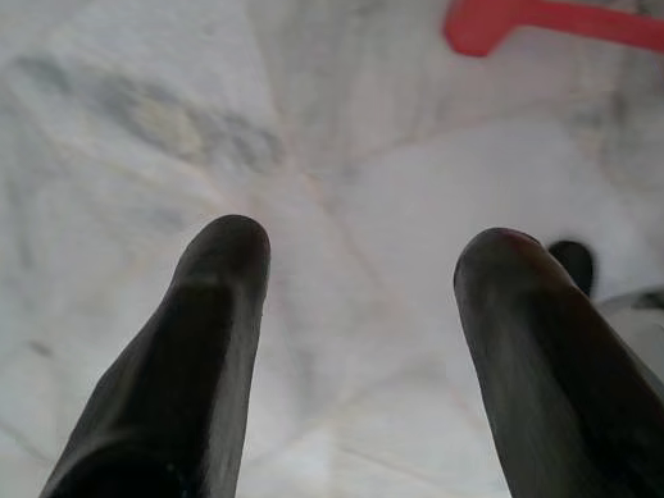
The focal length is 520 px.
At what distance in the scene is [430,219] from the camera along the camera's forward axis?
633 mm

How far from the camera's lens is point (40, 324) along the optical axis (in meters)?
0.720

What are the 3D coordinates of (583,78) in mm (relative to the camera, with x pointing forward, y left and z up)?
(609, -299, 202)

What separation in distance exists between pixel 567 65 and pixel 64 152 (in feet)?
2.128

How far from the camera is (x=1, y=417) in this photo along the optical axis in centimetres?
77.3

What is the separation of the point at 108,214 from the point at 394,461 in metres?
0.487

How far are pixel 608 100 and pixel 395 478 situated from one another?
1.735ft

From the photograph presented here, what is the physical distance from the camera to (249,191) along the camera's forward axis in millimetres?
654

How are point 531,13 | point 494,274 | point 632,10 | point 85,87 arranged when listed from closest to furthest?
point 494,274, point 531,13, point 632,10, point 85,87

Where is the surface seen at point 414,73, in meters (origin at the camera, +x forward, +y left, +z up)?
(0.626, -0.100, 0.214)

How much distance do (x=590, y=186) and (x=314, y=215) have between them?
0.333 m

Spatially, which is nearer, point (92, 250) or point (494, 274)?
point (494, 274)

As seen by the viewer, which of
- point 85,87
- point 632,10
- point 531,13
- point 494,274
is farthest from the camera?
point 85,87

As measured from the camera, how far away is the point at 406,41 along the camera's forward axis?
625 millimetres

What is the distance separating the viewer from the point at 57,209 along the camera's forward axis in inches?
27.21

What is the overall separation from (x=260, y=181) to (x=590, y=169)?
0.399m

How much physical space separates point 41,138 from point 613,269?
0.753m

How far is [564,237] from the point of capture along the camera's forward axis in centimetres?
62.2

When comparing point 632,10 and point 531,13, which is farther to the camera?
point 632,10

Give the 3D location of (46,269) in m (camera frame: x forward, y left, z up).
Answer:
(0.704, 0.391, -0.028)

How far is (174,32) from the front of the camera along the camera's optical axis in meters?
0.656

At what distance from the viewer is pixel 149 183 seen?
0.668m
